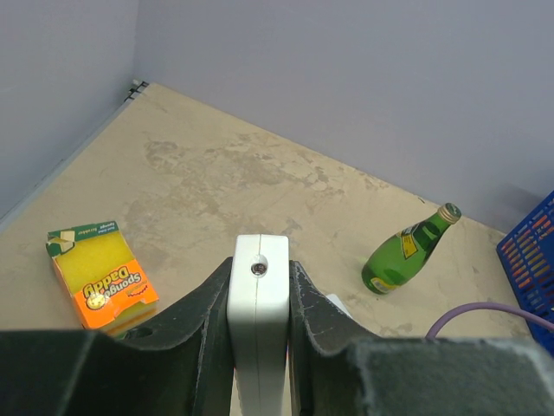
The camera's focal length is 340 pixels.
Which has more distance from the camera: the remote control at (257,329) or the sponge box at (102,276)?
The sponge box.
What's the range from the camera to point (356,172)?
77.3 centimeters.
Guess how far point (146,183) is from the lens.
51.8 centimeters.
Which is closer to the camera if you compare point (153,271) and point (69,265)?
Point (69,265).
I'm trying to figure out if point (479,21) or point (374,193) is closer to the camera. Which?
Point (479,21).
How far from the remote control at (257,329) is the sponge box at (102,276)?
30.7 centimeters.
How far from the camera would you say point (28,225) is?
40.6 centimeters.
